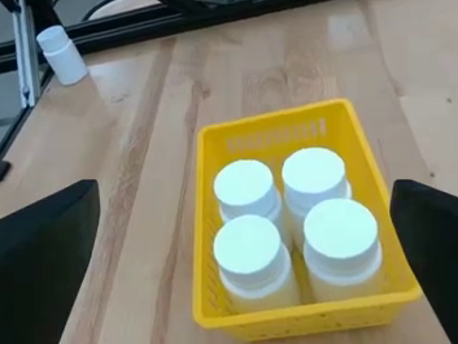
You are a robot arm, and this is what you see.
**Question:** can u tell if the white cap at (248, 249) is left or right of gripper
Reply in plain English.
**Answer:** Horizontally, the white cap at (248, 249) is offset from the gripper to the right.

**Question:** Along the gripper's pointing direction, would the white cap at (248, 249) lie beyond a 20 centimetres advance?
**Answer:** no

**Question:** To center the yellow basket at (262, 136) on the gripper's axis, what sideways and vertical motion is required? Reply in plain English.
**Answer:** The sideways and vertical offset from the gripper's axis to the yellow basket at (262, 136) is 3.4 centimetres right and 6.3 centimetres down.

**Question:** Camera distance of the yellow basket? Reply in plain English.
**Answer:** The depth of the yellow basket is 31.3 centimetres.

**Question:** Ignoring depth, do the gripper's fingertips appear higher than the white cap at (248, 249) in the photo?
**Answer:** Yes.

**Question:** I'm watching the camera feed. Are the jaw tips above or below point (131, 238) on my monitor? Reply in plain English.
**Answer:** The jaw tips appear above point (131, 238) in the image.

